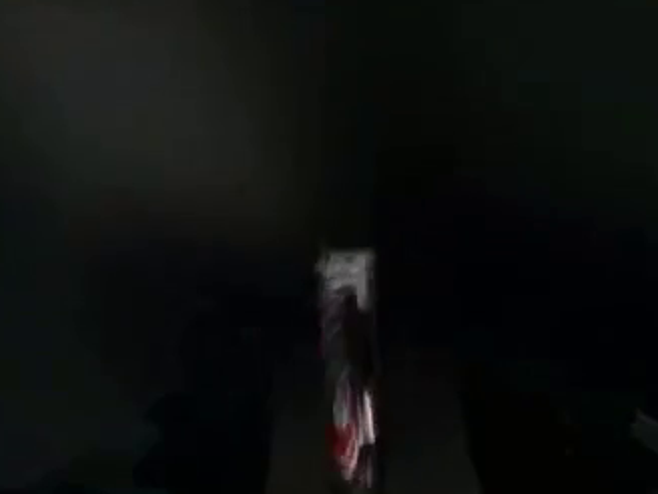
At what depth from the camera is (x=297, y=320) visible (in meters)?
0.118

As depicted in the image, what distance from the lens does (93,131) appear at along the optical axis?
0.116 meters

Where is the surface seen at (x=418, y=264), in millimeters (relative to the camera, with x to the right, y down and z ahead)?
(15, 3, 115)

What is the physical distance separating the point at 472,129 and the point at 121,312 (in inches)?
2.80

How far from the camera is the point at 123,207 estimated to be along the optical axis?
11.8 cm

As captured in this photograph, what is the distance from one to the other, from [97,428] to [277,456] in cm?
3.5

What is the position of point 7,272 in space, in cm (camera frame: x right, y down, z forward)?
(-6.1, 0.5, 12.1)

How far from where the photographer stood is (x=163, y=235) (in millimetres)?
118

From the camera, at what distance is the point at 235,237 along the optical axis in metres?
0.117

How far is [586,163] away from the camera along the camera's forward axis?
0.111 meters

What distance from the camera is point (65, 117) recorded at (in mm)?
116

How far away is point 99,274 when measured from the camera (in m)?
0.120

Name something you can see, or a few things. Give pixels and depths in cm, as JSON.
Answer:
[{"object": "slim white-and-red battery", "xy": [346, 370], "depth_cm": 11.6}]

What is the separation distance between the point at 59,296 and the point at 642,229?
0.343 ft

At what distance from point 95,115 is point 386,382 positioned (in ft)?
0.233
